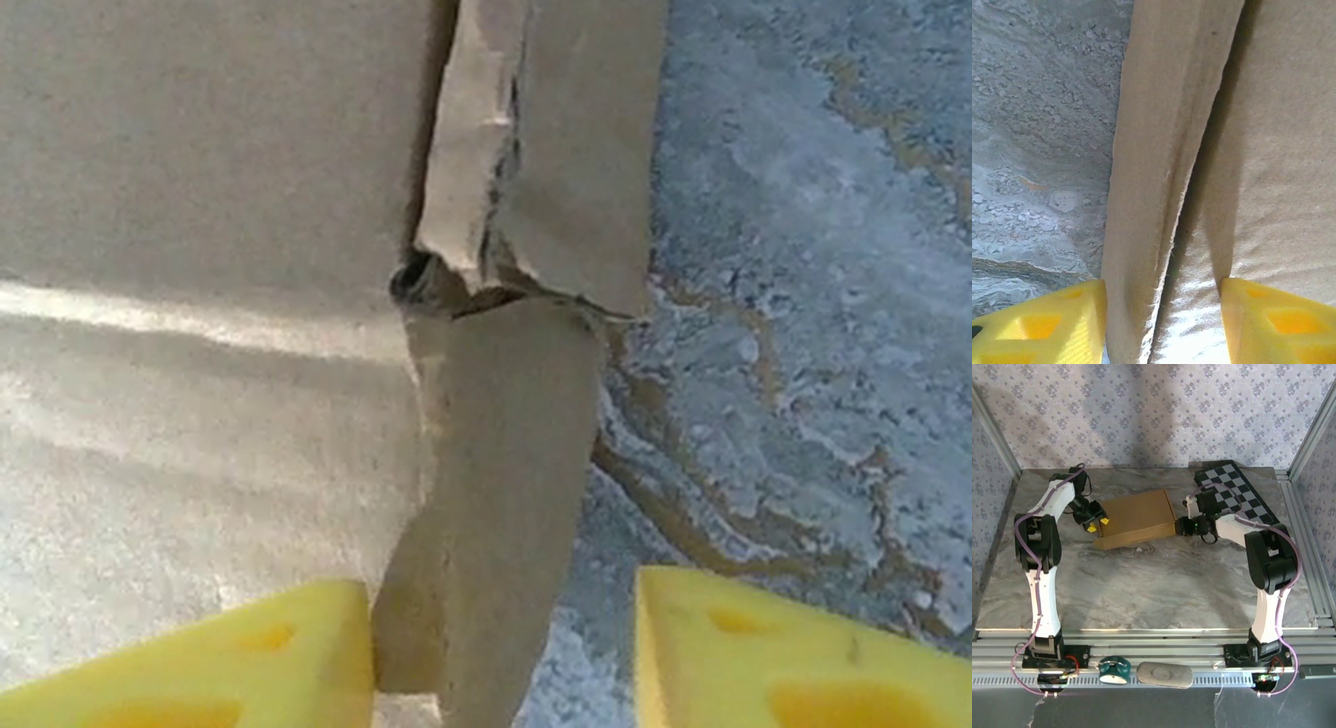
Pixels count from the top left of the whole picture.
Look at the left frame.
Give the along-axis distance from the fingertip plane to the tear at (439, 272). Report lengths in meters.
0.009 m
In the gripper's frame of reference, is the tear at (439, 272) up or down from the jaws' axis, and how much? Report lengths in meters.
0.031 m up
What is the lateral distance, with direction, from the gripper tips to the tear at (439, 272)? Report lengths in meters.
0.005 m to the left
